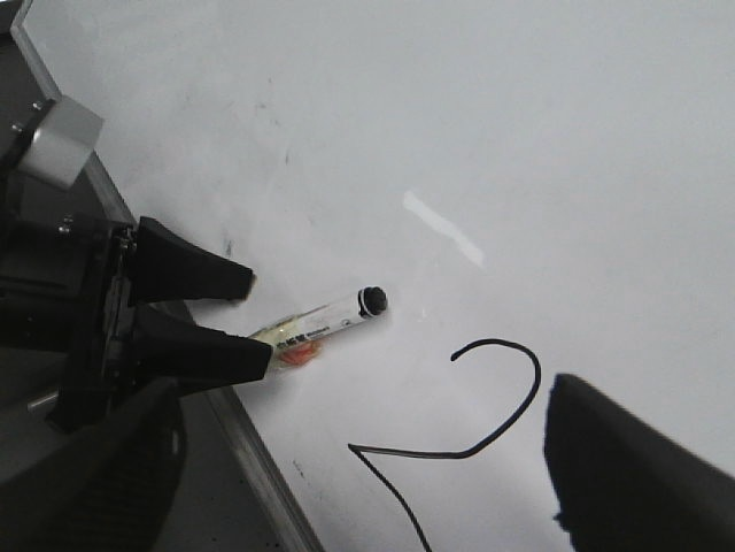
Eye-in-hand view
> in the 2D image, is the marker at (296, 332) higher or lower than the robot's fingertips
higher
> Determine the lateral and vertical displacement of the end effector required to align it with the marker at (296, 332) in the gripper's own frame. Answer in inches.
left: 1.5 inches, down: 2.8 inches
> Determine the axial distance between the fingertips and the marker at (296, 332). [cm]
17.2 centimeters
